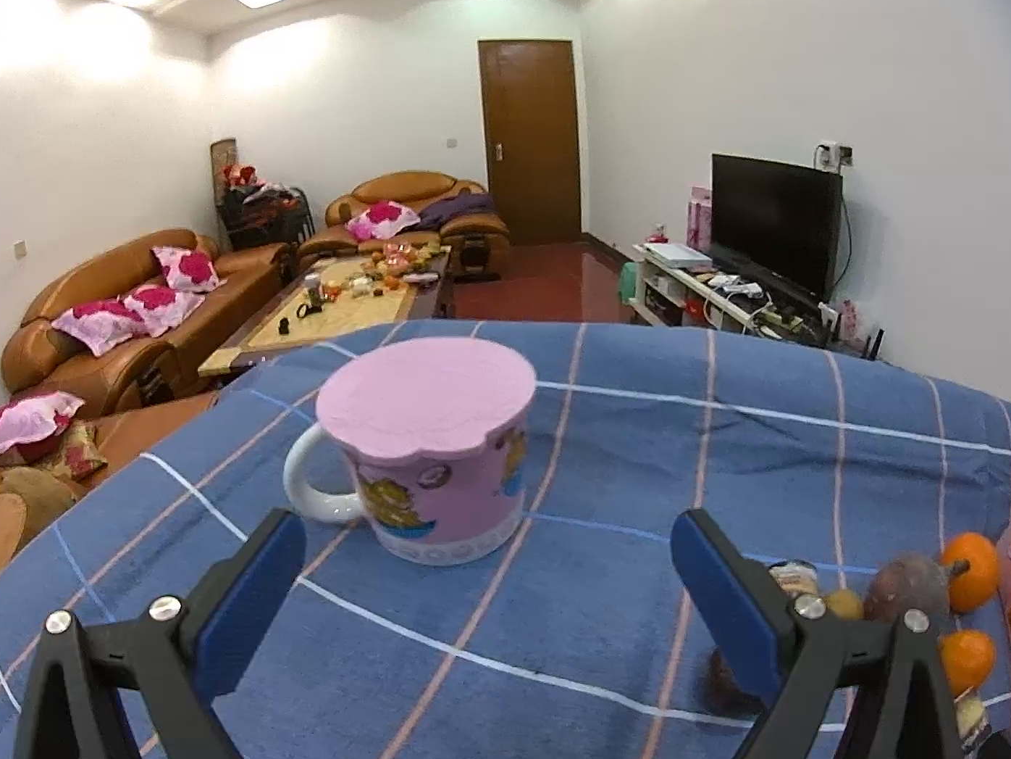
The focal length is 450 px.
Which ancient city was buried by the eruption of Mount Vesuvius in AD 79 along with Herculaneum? Pompeii was buried by the eruption along with Herculaneum.
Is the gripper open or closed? The gripper is open, with its two fingers spread apart.
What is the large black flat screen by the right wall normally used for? Watching TV or videos
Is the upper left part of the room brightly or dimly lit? Brightly lit
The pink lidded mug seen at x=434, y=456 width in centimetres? 8.5 cm
